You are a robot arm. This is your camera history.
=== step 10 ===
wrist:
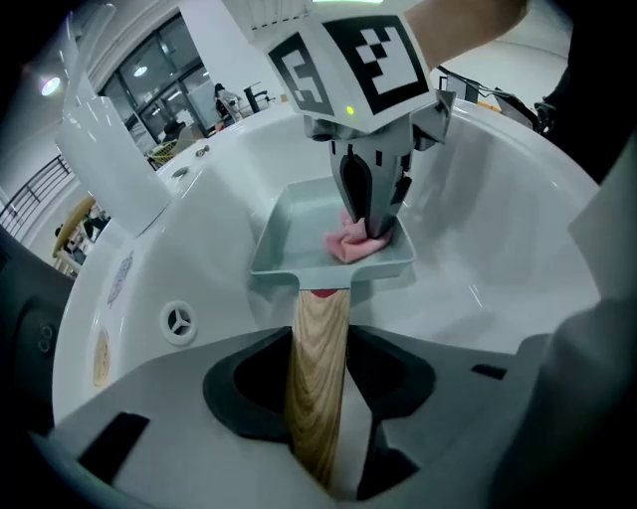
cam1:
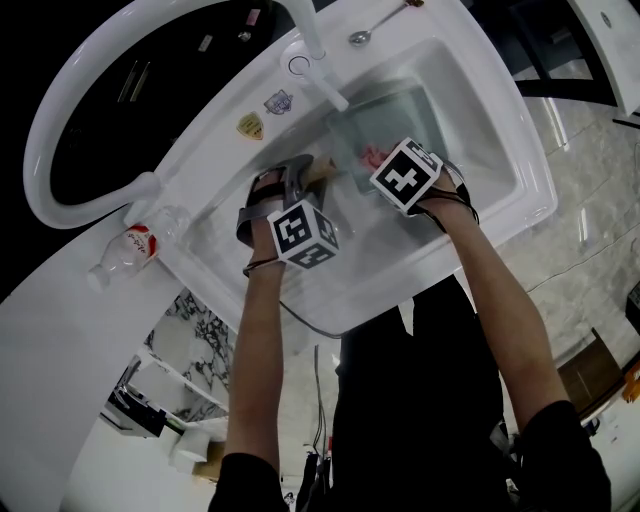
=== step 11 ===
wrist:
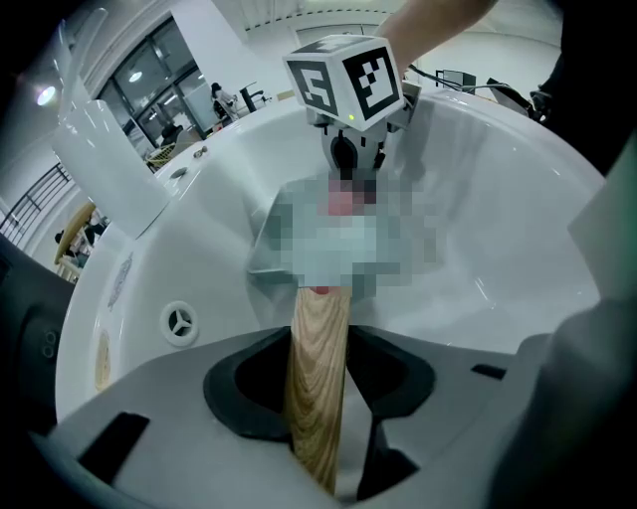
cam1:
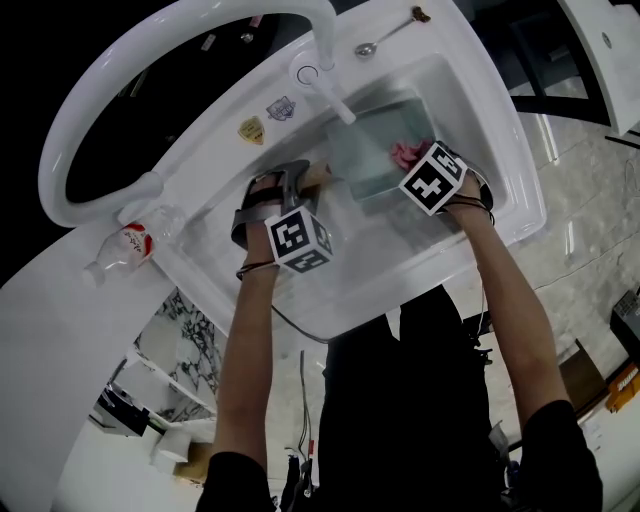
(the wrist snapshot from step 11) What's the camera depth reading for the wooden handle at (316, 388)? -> approx. 6.6 cm
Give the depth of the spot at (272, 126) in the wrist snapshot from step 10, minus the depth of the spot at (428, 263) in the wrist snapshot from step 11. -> 4.0 cm
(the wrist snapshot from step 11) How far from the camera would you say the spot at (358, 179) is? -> approx. 19.1 cm
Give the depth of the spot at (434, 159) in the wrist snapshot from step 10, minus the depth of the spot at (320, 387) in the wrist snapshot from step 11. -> 9.6 cm
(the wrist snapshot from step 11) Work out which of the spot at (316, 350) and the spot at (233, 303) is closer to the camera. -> the spot at (316, 350)
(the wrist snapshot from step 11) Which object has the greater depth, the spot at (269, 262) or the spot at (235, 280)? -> the spot at (269, 262)
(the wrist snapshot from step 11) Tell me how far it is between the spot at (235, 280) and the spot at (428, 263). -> approx. 22.2 cm
